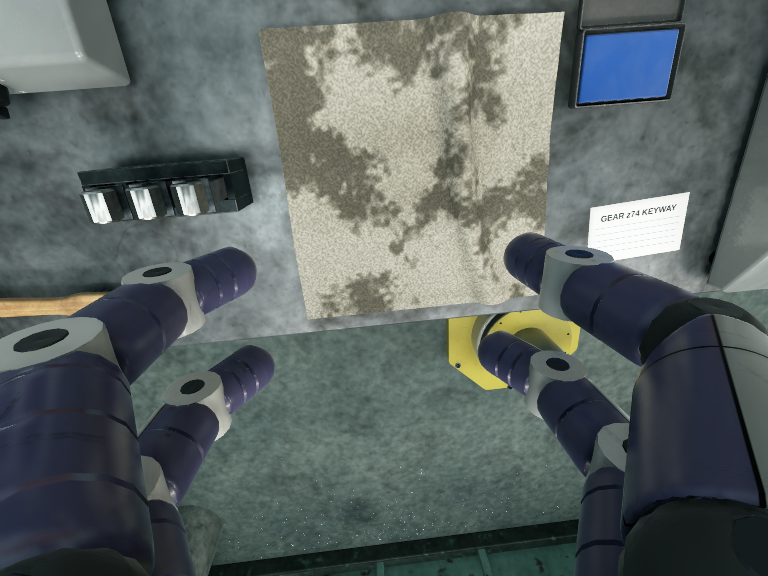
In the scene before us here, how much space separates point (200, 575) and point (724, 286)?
211.1 centimetres

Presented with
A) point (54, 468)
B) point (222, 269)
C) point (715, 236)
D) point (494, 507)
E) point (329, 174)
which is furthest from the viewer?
point (494, 507)

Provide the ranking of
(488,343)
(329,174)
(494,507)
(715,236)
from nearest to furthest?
(488,343) < (329,174) < (715,236) < (494,507)

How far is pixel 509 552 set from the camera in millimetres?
1969

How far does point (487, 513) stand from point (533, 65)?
2.210 metres

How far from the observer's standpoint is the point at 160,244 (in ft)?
1.410

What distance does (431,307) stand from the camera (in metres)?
0.489

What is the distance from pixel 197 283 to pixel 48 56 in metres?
0.301

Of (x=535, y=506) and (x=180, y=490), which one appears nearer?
(x=180, y=490)

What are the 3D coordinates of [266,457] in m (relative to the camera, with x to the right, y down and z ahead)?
(-0.557, 0.803, 1.710)

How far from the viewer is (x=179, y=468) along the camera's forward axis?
13.9 centimetres

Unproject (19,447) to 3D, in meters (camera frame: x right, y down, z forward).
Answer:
(-0.064, 0.028, 0.063)

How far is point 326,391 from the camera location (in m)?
1.593

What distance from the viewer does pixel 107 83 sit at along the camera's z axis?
1.136 feet

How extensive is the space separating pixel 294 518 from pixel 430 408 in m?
0.959

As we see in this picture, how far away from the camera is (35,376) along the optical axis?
0.269ft

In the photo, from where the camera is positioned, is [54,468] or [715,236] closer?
[54,468]

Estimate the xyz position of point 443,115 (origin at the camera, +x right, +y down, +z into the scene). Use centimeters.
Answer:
(6.4, -18.7, 39.0)

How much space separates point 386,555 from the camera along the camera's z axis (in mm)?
1945

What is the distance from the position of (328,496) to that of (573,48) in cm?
202.1

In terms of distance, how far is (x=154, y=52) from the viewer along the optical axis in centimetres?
35.9

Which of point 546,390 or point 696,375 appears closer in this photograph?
point 696,375

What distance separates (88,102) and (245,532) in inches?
85.01
